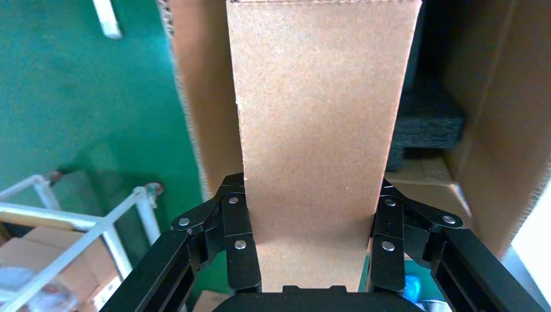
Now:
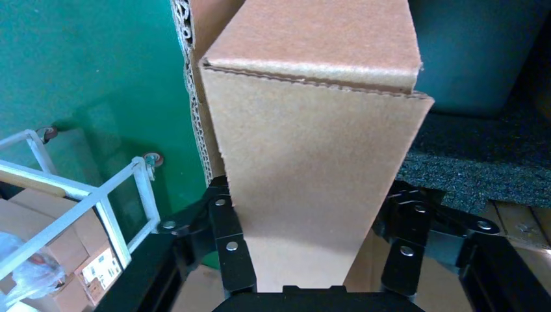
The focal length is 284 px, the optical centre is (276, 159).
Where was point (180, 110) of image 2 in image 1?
[174, 139]
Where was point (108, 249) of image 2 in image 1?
[116, 277]
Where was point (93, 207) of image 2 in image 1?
[100, 235]
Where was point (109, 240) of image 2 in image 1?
[117, 268]
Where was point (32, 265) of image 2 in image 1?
[46, 295]
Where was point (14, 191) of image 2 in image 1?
[25, 231]
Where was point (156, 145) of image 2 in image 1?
[156, 175]
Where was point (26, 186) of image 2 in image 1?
[35, 225]
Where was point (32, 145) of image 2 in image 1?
[39, 189]
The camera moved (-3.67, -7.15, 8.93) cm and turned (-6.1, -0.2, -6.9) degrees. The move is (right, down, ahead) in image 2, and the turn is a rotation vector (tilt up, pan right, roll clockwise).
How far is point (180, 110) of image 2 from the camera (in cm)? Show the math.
Match in image 1: (174, 139)
Lens distortion: small
Corrected for the turn = (174, 139) rotated by (6.1, 0.2, 6.9) degrees = (179, 96)
Parallax in y = 96 - 110 = -14 px
Pixels from centre = 96 - 159 = -63 px
Depth = (focal length * move down - pixels from centre * move ahead) / parallax = (284 * (-7.15) - (-63) * 8.93) / (-14) = (-2030.6 - (-562.59)) / (-14) = -1468.01 / (-14) = 104.9 cm
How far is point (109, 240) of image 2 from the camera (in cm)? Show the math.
Match in image 1: (117, 268)
Lens distortion: small
Corrected for the turn = (117, 268) rotated by (6.1, 0.2, 6.9) degrees = (113, 216)
Parallax in y = 216 - 240 = -24 px
Pixels from centre = 216 - 159 = 57 px
Depth = (focal length * move down - pixels from centre * move ahead) / parallax = (284 * (-7.15) - 57 * 8.93) / (-24) = (-2030.6 - 509.01) / (-24) = -2539.61 / (-24) = 105.8 cm
